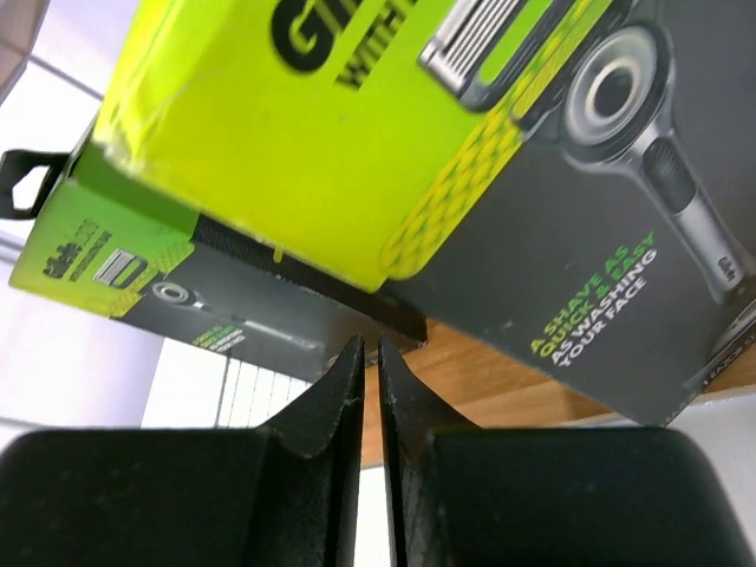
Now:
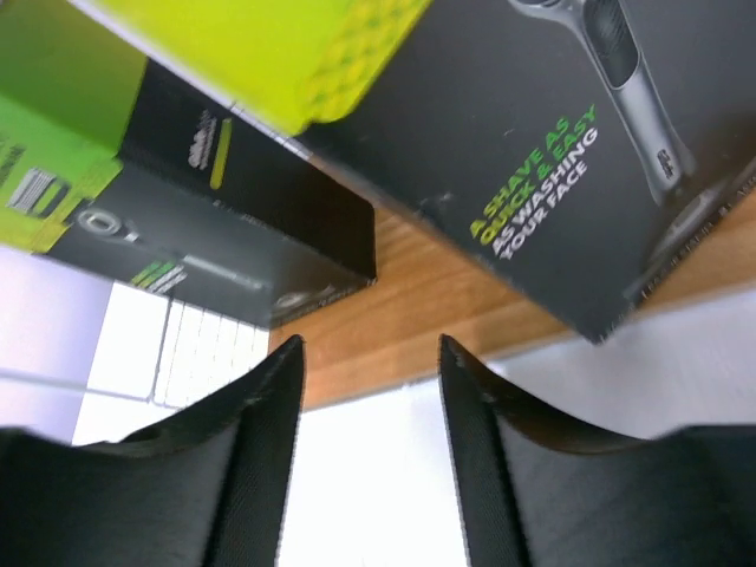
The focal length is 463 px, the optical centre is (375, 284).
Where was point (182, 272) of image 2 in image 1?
[241, 334]
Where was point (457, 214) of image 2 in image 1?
[518, 336]
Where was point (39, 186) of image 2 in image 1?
[121, 263]
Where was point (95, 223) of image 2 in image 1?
[167, 293]
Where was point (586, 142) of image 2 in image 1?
[645, 261]
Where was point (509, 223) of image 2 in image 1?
[568, 337]
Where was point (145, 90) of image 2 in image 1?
hidden
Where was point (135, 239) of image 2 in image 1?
[201, 306]
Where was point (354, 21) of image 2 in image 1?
[431, 199]
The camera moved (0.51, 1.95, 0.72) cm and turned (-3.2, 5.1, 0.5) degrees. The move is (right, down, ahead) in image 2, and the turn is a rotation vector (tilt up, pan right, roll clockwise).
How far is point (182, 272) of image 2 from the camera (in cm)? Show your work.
Match in image 1: (241, 334)
Lens distortion: small
Without the rotation = (241, 334) rotated by (3.2, -5.1, -0.5) degrees = (196, 310)
Disparity in y = 310 - 272 = 38 px
Pixels from centre = 310 - 284 = 26 px
Depth = (focal length * move down - pixels from centre * move ahead) / disparity = (463 * 1.95 - 26 * 0.72) / 38 = (902.85 - 18.72) / 38 = 884.13 / 38 = 23.3 cm
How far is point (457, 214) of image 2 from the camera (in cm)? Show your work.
Match in image 1: (518, 336)
Lens distortion: small
Without the rotation = (518, 336) rotated by (3.2, -5.1, -0.5) degrees = (474, 308)
Disparity in y = 308 - 214 = 94 px
Pixels from centre = 308 - 284 = 24 px
Depth = (focal length * move down - pixels from centre * move ahead) / disparity = (463 * 1.95 - 24 * 0.72) / 94 = (902.85 - 17.28) / 94 = 885.57 / 94 = 9.4 cm
